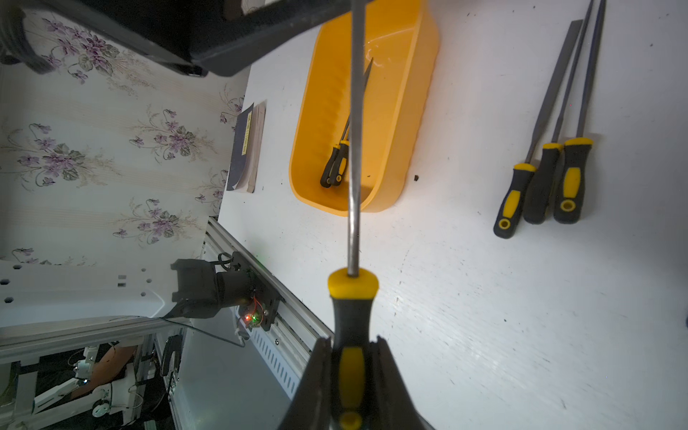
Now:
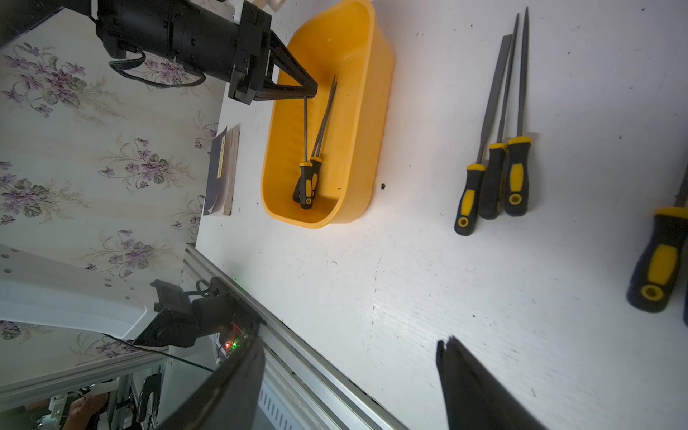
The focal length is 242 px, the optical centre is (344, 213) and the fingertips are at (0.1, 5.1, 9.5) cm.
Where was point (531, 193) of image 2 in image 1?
[586, 200]
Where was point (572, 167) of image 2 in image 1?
[639, 176]
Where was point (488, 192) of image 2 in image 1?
[536, 195]
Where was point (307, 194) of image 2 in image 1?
[335, 179]
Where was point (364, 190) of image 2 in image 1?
[396, 180]
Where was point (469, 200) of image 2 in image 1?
[513, 201]
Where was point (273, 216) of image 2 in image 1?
[300, 199]
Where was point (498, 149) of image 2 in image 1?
[552, 150]
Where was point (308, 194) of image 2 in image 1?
[336, 179]
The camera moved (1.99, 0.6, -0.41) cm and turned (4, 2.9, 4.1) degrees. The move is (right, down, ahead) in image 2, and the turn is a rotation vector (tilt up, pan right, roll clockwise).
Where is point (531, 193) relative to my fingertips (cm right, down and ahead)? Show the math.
Same point in image 1: (586, 200)
Lens distortion: small
Without the rotation = (586, 200) rotated by (-4, -2.9, -4.1) degrees = (561, 201)
Parallax in x = 561 - 531 = 30 px
Pixels from centre = 561 - 344 = 217 px
Depth = (focal length × move right - pixels from centre × move ahead) / parallax = (242 × 1.99 - 217 × (-0.41)) / 30 = (481.58 - (-88.97)) / 30 = 570.55 / 30 = 19.0 cm
Right of the camera = (x - centre x) × depth / focal length = (531 - 344) × 19.0 / 242 = 14.7 cm
Down from the camera = (y - centre y) × depth / focal length = (193 - 213) × 19.0 / 242 = -1.6 cm
Offset = (right, down, depth) - fingertips = (14.7, -1.6, 19.0) - (0.1, 5.1, 9.5) = (14.6, -6.7, 9.5) cm
Between the fingers? no
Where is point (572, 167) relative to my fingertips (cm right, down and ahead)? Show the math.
Same point in image 1: (639, 176)
Lens distortion: small
Without the rotation = (639, 176) rotated by (-4, -2.9, -4.1) degrees = (605, 176)
Parallax in x = 605 - 572 = 33 px
Pixels from centre = 605 - 344 = 261 px
Depth = (focal length × move right - pixels from centre × move ahead) / parallax = (242 × 1.99 - 261 × (-0.41)) / 33 = (481.58 - (-107.01)) / 33 = 588.59 / 33 = 17.8 cm
Right of the camera ≈ 16.9 cm
Down from the camera ≈ -3.2 cm
Offset = (right, down, depth) - fingertips = (16.9, -3.2, 17.8) - (0.1, 5.1, 9.5) = (16.8, -8.3, 8.3) cm
Between the fingers? no
